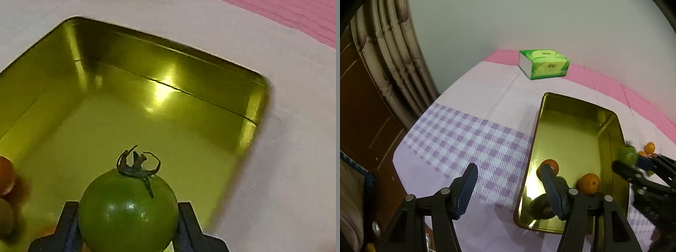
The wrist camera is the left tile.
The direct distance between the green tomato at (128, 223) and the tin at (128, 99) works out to 0.163 m.
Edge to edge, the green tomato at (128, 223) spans 0.036 m.
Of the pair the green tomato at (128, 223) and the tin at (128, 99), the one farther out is the tin.
